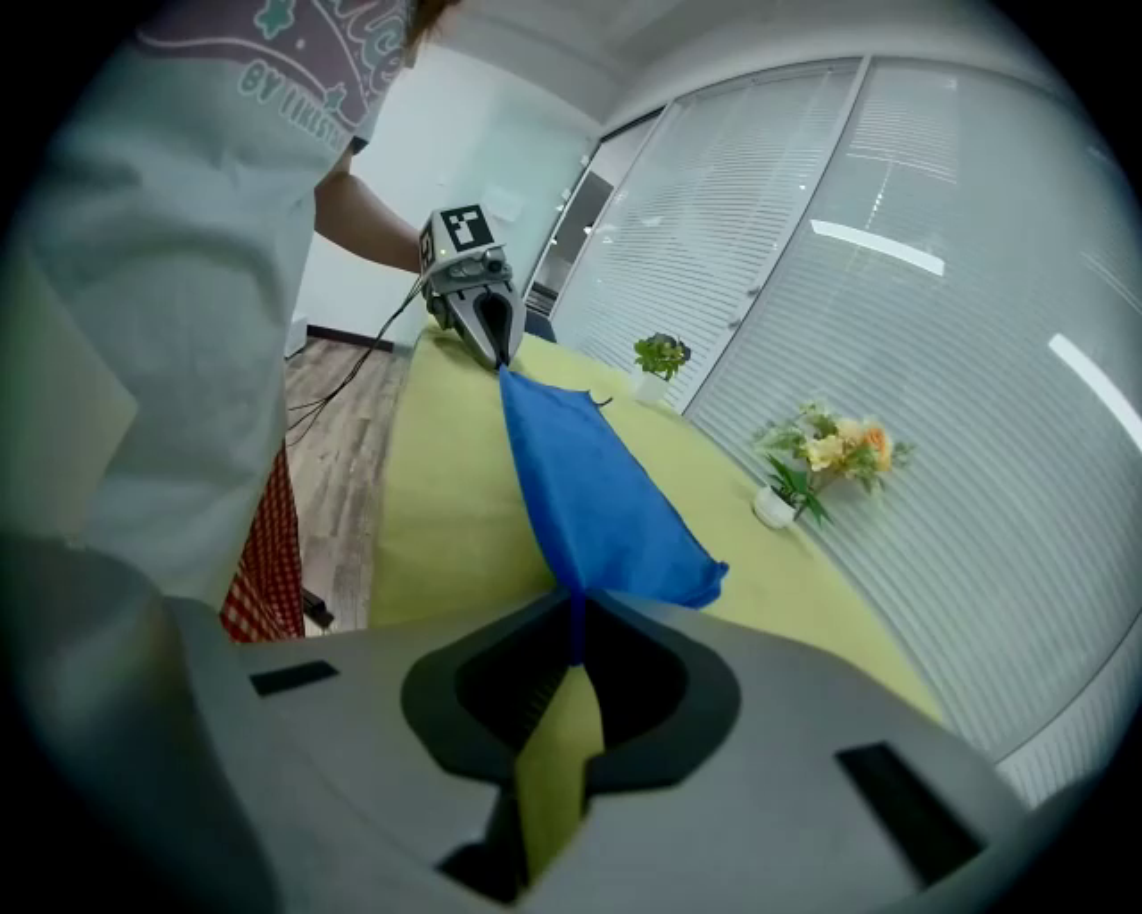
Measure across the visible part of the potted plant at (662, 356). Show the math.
Real size ≈ 13.3 cm
Opposite edges: (662, 334), (662, 397)
Size in pixels = 397 - 334 = 63 px
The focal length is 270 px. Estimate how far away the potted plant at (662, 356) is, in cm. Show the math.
Distance from the camera = focal length * real size / size in pixels = 270 * 13.3 / 63 = 57.0 cm
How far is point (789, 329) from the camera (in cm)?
47.7
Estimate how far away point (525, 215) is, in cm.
170.3
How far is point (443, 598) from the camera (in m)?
0.10
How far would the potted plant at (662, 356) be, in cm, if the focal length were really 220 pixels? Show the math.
Distance from the camera = focal length * real size / size in pixels = 220 * 13.3 / 63 = 46.4 cm
